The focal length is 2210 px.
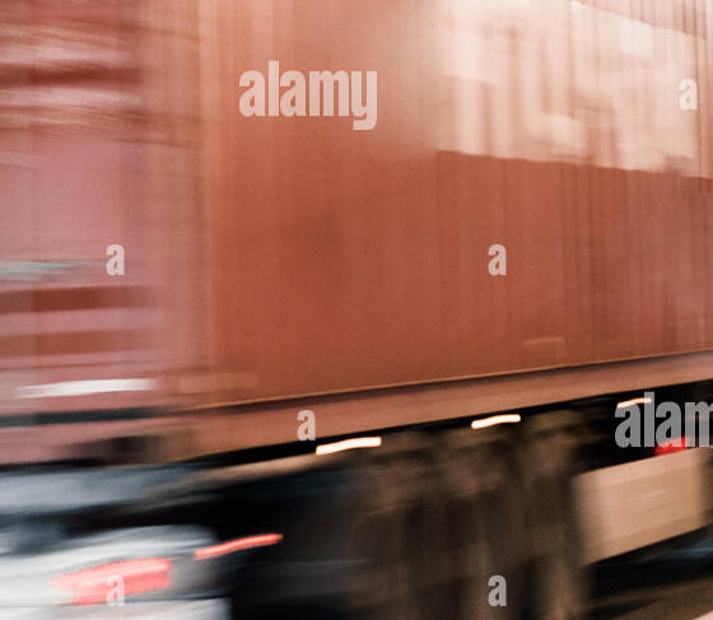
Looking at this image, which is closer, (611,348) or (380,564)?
(380,564)

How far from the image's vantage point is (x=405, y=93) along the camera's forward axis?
8.42m

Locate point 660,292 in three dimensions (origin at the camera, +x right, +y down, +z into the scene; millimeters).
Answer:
(1507, -90, 11033)

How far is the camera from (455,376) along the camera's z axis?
8.79 meters

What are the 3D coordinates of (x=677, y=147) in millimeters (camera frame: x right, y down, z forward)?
(1636, -829, 11258)

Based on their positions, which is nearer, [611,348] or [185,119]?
[185,119]

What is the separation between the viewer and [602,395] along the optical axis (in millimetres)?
10259

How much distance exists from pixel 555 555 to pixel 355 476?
2.05 meters

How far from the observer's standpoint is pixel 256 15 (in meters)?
7.46

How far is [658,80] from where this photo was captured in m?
11.0

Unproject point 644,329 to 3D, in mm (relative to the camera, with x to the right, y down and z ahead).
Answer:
(1402, 91, 10824)

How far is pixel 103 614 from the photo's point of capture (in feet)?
22.9

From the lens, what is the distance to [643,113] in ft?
35.3

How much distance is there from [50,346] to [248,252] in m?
0.77

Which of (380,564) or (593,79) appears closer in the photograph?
(380,564)

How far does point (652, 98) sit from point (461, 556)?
3.10 meters

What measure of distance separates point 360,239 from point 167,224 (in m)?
1.25

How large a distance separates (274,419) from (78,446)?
0.79 metres

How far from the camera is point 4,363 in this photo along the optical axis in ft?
22.9

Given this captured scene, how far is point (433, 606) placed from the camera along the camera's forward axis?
8.50m

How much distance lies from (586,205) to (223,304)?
3276mm
